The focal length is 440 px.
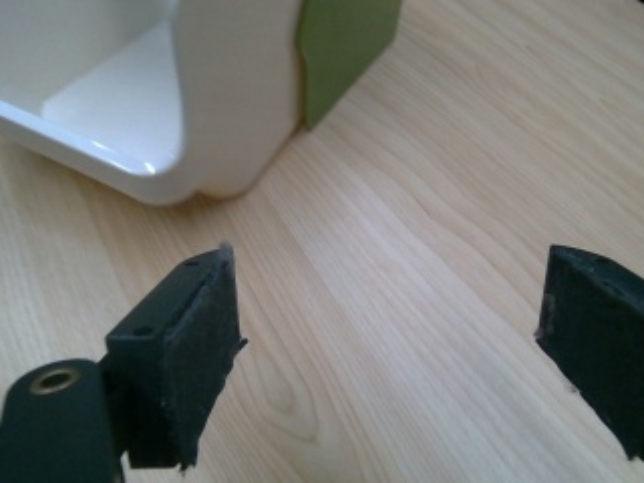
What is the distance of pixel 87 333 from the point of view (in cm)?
18.1

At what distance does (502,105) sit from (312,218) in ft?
0.560

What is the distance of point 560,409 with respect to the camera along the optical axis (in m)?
0.176

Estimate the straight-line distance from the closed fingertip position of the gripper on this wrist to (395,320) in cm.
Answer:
8.9

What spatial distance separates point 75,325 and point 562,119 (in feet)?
1.029

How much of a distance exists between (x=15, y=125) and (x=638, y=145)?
0.357 m

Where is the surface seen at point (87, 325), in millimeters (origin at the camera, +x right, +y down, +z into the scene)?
(-95, 34, 183)

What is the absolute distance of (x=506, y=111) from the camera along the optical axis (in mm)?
293

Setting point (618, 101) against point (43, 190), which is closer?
point (43, 190)

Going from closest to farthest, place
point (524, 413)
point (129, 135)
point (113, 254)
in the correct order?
1. point (524, 413)
2. point (113, 254)
3. point (129, 135)

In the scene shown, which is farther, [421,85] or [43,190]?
[421,85]

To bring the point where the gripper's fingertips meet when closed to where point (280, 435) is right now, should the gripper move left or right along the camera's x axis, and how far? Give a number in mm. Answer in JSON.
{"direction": "left", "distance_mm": 32}

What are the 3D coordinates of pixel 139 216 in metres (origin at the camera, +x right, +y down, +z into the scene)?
(-0.087, -0.012, 0.217)

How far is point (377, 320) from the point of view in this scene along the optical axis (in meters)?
0.194

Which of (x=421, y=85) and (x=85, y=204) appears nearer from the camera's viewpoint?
(x=85, y=204)

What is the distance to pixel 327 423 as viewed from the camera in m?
0.167

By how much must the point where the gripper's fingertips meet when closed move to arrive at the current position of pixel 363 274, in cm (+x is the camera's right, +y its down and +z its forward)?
(0.3, 0.9, 9.6)

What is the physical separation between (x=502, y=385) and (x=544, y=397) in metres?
0.019

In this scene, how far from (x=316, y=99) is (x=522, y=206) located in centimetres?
13.2

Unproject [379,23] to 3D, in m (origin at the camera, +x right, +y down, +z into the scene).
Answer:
(0.038, -0.144, 0.285)

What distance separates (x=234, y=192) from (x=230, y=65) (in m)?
0.069

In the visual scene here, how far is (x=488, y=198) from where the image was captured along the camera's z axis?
243 mm

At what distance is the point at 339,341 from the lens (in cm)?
18.7

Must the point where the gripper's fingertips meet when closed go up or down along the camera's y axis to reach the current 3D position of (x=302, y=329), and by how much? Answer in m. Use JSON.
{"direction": "down", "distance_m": 0.031}

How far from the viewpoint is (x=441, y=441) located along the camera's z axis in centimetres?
16.6

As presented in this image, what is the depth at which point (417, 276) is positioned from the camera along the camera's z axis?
0.209 meters

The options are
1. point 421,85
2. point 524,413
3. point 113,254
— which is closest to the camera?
point 524,413
